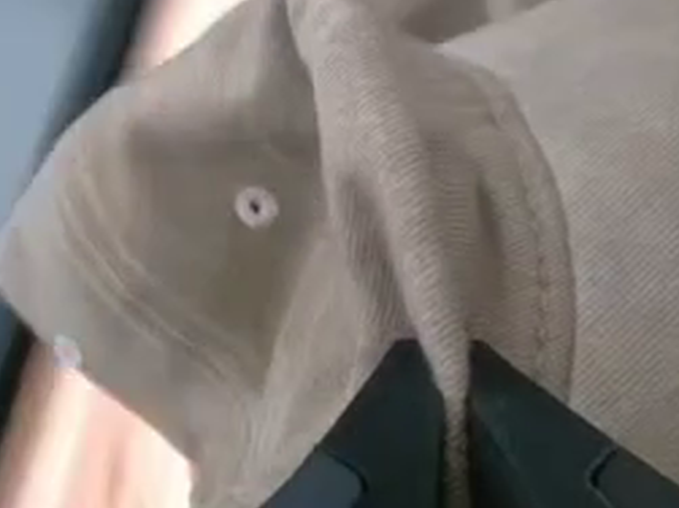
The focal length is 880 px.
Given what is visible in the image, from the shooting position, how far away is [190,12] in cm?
45.0

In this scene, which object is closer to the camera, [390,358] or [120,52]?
[390,358]

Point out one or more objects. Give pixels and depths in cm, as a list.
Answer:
- eyelet (255, 206): 16.3 cm

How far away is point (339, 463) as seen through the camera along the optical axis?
0.240 ft

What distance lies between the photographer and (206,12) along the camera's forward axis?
1.457 feet

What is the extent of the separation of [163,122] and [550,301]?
8.1 cm

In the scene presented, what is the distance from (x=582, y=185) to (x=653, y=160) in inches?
0.47

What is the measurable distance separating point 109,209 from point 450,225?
0.078 meters

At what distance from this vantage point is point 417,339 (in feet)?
0.362

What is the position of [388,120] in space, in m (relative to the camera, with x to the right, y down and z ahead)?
(0.007, -0.018, 0.119)

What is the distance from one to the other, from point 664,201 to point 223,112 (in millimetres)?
77

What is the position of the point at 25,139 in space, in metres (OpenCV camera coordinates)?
(-0.724, -0.266, 2.038)

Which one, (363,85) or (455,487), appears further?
(363,85)

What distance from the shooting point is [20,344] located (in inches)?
16.11

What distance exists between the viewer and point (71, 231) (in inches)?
6.62

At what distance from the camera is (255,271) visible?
0.165 m

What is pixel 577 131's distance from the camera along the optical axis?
0.135 m

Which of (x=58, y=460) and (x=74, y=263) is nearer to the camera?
(x=74, y=263)
